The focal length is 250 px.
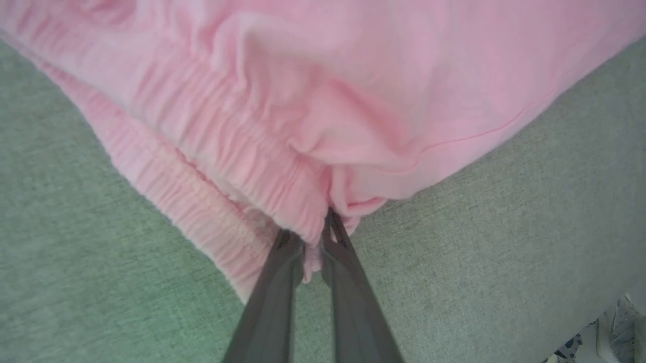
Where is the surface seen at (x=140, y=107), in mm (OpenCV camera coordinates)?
(-56, -20, 75)

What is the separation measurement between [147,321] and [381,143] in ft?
0.348

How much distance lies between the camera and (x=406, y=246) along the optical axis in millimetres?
111

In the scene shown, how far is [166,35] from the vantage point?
76 mm

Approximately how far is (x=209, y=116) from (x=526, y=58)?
0.143 metres

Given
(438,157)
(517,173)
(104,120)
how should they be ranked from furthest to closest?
(517,173)
(438,157)
(104,120)

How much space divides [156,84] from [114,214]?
0.155 feet

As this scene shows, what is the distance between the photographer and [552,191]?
0.438ft

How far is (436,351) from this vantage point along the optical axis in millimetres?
121

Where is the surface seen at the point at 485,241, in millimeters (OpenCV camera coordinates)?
(81, 34, 123)

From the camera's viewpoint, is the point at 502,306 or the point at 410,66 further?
the point at 502,306

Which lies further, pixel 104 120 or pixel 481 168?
pixel 481 168

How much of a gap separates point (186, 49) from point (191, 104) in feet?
0.058

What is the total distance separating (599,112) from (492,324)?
0.142m

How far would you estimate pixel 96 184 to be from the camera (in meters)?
0.083

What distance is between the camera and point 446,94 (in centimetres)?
10.5

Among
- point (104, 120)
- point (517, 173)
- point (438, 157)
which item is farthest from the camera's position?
point (517, 173)

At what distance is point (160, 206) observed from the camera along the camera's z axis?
0.270 feet

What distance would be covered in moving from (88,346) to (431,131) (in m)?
0.152

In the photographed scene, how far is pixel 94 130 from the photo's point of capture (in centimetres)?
7.9

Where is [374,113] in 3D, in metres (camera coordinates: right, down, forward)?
(0.020, -0.023, 0.095)

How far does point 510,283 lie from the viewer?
130mm
